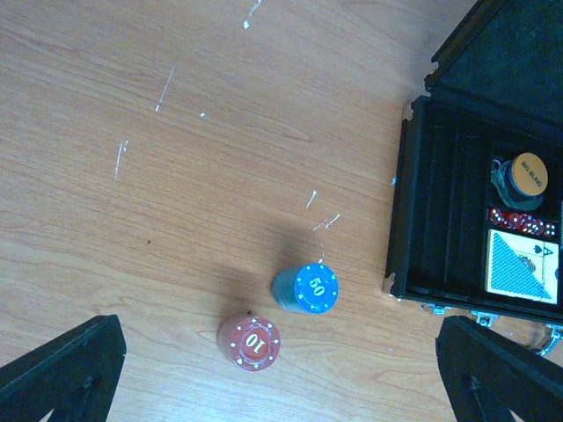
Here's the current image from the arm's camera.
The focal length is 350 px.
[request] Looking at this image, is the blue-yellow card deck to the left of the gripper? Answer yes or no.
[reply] No.
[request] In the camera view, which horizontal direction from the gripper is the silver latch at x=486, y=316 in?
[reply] Right.
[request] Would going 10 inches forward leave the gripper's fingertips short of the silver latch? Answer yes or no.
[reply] No.
